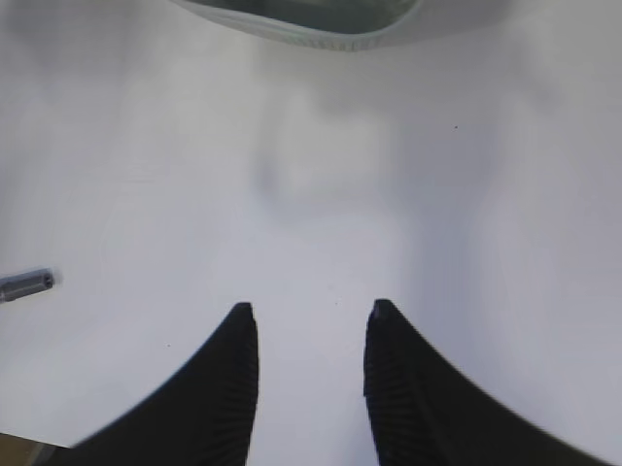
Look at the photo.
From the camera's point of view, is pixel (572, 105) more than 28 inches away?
No
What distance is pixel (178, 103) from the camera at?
12.8 inches, roughly.
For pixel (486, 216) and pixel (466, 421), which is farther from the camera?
The farther one is pixel (486, 216).
